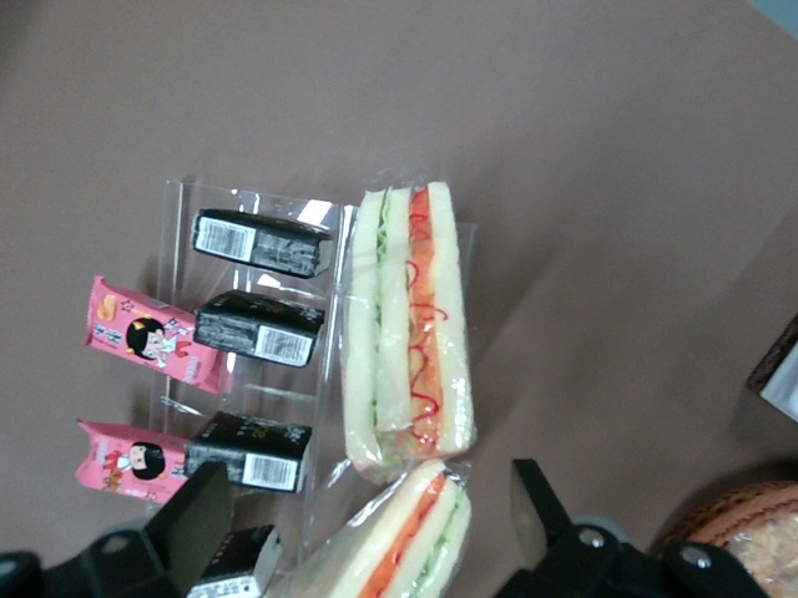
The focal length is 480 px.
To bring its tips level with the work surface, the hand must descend 0.279 m.
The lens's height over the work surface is 0.424 m.
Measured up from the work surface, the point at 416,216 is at 0.171 m.
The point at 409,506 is 0.178 m above the work surface.
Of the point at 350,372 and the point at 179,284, the point at 179,284 is lower.
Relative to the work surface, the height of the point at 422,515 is 0.178 m.
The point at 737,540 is 0.041 m above the work surface.
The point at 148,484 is 0.067 m above the work surface.
